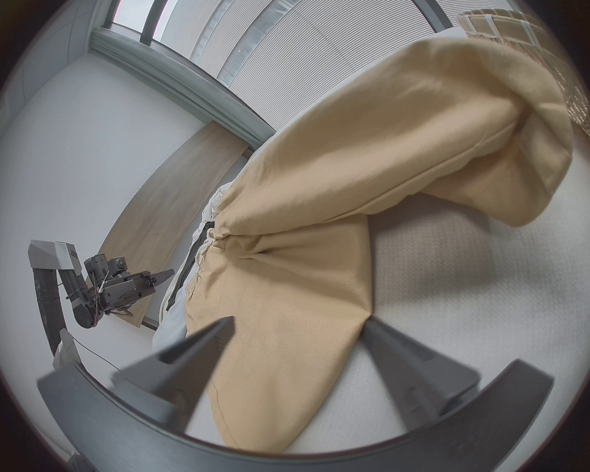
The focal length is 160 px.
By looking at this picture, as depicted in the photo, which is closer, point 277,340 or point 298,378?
point 298,378

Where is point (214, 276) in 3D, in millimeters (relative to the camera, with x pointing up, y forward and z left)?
(-69, 255, 138)

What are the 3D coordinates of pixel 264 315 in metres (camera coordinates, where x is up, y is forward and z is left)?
(-0.070, 0.132, 0.027)

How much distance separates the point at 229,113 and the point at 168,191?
2.404ft

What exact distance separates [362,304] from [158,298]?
3.371 feet

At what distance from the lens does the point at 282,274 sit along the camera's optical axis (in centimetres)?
14.4

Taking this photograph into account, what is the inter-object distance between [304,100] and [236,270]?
3.954 ft

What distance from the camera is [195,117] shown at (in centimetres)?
104.7

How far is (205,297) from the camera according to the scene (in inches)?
9.49

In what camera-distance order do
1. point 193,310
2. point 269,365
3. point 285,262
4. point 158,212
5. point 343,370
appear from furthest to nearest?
1. point 158,212
2. point 193,310
3. point 285,262
4. point 269,365
5. point 343,370

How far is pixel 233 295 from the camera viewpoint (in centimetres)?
18.8

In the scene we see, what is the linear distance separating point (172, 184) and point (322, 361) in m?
1.16

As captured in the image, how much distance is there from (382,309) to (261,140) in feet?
4.64

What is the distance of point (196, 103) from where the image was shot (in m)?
0.92

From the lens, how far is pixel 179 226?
2.709 ft

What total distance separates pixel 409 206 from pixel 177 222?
106.5 cm

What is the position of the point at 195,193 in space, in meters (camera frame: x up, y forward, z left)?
(0.272, 0.920, 0.643)

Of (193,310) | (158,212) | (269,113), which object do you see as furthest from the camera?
(269,113)

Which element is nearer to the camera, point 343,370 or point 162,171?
point 343,370

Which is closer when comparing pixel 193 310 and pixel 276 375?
pixel 276 375

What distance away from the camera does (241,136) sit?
116.9 cm

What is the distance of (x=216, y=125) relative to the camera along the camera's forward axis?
1.09m

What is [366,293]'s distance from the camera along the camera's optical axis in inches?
3.11
